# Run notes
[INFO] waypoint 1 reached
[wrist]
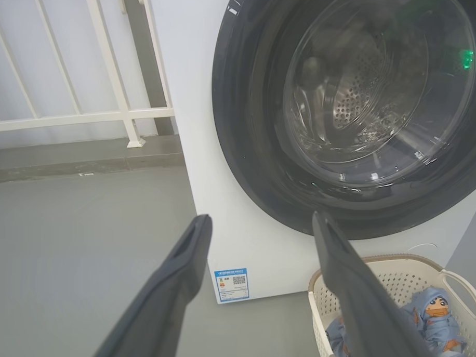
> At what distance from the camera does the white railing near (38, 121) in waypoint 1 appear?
38.9 inches.
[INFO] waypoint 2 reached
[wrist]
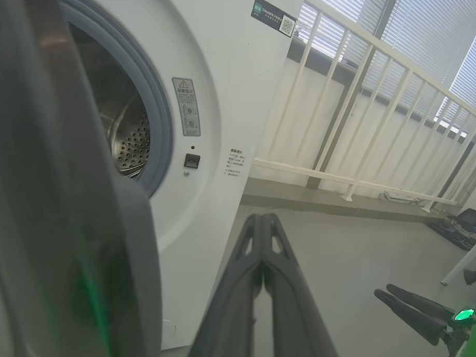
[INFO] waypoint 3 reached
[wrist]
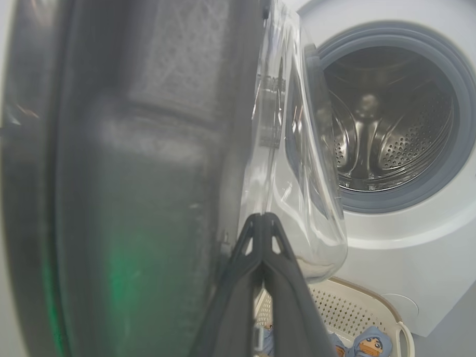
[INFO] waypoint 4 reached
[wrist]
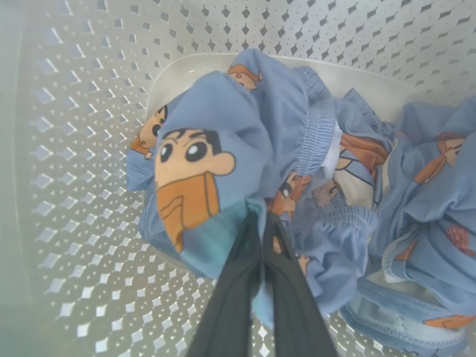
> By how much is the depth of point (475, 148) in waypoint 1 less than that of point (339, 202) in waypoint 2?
46.4 inches.
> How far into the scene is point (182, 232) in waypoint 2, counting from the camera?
16.9 inches.
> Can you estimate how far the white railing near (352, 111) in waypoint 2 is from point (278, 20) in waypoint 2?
47.4 inches.
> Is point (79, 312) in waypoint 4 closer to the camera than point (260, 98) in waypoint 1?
Yes.
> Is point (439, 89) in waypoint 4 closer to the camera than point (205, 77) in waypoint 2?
Yes.
